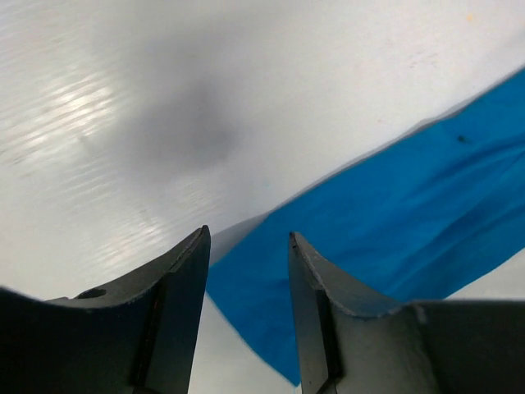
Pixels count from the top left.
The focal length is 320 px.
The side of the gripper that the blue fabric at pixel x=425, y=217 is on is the right.
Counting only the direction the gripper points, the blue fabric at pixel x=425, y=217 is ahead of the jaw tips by 9.2 cm.
